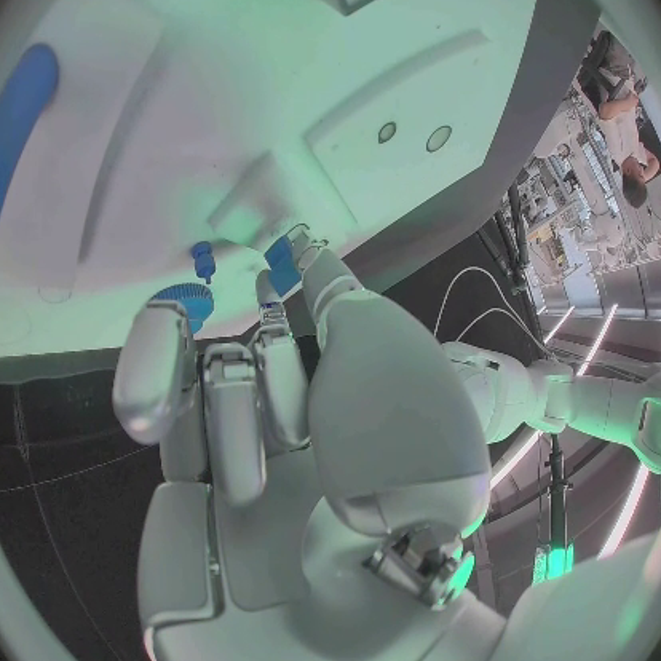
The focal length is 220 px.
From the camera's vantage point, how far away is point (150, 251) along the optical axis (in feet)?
0.32

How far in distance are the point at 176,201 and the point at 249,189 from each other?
0.128ft

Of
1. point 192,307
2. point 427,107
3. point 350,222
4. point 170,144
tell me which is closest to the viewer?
point 170,144

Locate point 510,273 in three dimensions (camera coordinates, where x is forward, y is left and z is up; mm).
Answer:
(538, -575, 139)

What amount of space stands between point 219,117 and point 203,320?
144 mm

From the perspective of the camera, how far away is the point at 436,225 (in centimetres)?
31.7

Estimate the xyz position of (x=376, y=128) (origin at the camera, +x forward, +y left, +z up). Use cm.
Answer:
(9.5, -2.5, 8.7)

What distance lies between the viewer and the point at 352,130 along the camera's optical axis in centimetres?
9.1

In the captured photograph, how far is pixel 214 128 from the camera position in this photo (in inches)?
2.57

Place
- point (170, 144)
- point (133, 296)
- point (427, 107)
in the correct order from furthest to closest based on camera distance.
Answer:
point (133, 296) > point (427, 107) > point (170, 144)

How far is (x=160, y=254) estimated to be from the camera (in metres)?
0.10

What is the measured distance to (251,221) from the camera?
4.66 inches

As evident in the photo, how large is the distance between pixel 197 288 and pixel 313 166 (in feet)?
0.39

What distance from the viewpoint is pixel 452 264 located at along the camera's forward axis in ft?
2.00

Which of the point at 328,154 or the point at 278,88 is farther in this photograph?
the point at 328,154

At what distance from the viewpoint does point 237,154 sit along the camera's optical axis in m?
0.08

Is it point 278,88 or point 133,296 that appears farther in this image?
point 133,296

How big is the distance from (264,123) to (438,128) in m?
0.11

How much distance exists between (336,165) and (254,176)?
4.6 cm

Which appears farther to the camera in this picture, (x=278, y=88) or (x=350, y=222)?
(x=350, y=222)

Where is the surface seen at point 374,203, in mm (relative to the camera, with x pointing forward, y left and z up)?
(165, -37, 85)

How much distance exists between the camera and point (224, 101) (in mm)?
58

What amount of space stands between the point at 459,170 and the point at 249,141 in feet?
0.65
